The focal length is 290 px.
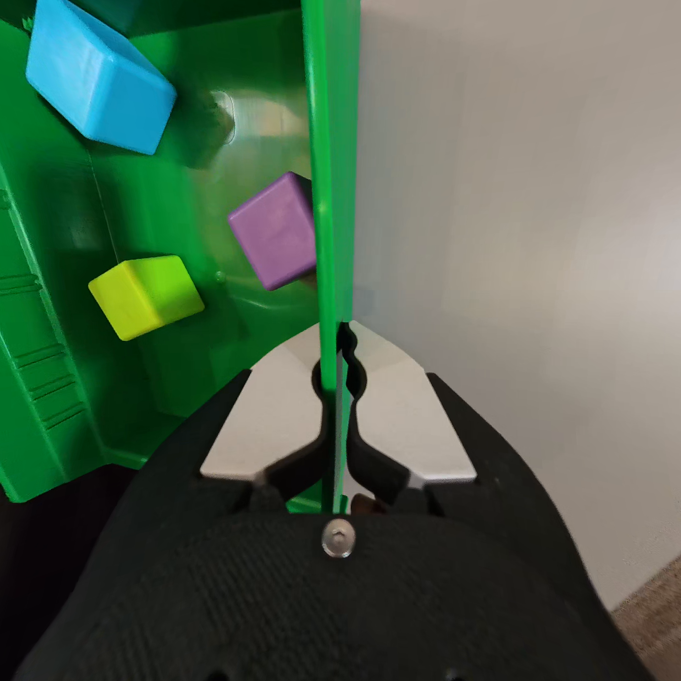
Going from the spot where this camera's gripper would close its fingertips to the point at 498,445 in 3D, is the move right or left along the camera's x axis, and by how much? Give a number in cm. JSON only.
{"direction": "right", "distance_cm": 4.0}

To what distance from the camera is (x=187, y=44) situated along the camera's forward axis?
0.15 m

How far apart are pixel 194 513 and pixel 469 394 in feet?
0.57

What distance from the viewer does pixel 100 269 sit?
0.653 ft

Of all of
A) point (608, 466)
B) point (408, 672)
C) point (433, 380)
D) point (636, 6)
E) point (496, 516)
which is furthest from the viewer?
point (608, 466)

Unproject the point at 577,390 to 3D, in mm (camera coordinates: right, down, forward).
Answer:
(142, 30, 170)

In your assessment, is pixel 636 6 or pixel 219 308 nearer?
pixel 636 6

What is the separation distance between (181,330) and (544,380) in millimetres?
248

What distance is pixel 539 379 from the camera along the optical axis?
6.85 inches

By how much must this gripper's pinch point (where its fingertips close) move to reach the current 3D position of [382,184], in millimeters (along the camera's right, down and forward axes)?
(24, -79, 13)

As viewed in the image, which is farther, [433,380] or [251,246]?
[251,246]

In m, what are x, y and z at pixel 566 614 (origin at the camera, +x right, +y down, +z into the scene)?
(0.034, 0.041, 0.043)

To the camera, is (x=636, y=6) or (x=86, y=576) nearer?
(x=86, y=576)

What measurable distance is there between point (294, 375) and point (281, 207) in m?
0.08

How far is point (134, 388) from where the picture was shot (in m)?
0.23

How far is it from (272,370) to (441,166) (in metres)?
0.14

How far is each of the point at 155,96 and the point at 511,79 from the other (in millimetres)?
174

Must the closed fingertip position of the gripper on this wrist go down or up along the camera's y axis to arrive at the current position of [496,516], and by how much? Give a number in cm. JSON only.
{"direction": "down", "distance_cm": 4.3}

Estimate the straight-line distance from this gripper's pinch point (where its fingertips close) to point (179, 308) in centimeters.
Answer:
11.0

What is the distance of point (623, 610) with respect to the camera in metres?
1.07

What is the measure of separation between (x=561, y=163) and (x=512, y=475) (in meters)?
0.15

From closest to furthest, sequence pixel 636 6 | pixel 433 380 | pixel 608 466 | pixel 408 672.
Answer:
pixel 408 672 → pixel 433 380 → pixel 636 6 → pixel 608 466

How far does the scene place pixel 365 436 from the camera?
0.07 meters

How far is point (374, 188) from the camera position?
16.0 centimetres

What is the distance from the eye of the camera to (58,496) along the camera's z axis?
321 millimetres

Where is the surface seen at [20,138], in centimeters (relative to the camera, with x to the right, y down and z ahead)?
(-17.3, -10.9, 15.4)

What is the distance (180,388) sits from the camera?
0.23m
